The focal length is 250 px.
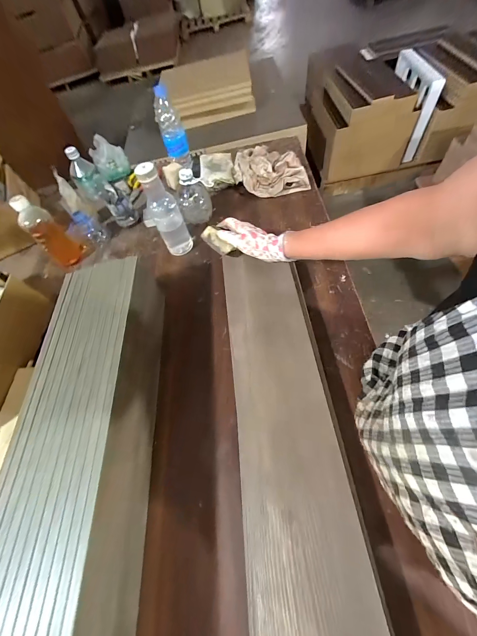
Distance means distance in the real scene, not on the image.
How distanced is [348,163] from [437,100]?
0.447m

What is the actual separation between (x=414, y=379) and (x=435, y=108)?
1716 mm

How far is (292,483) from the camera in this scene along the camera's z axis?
13.70 inches

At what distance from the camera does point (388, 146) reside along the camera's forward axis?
4.740ft

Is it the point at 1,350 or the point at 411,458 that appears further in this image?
the point at 1,350

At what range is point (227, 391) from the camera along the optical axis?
18.11 inches

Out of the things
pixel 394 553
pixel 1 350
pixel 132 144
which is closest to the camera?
pixel 394 553

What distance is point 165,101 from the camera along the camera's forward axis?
0.675m

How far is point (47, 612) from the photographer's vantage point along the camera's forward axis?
25.2 cm

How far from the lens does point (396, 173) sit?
1.594 metres

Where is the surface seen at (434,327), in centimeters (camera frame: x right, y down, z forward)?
(16.8, 0.8, 21.7)

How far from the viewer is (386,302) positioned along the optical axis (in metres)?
1.351

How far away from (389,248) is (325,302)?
166 mm

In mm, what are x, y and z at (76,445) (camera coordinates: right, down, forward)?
(-217, 171, 342)

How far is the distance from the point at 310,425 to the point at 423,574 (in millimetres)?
202

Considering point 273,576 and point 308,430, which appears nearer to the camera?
point 273,576

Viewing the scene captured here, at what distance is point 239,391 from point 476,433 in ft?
0.951

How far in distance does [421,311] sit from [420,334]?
4.383 ft

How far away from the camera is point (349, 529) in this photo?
1.034 ft

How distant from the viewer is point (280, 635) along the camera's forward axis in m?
0.269

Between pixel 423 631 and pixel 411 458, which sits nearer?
pixel 411 458

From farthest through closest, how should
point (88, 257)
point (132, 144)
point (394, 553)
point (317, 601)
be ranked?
1. point (132, 144)
2. point (88, 257)
3. point (394, 553)
4. point (317, 601)

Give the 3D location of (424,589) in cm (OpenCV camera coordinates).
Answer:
(22.1, 32.3, 30.2)
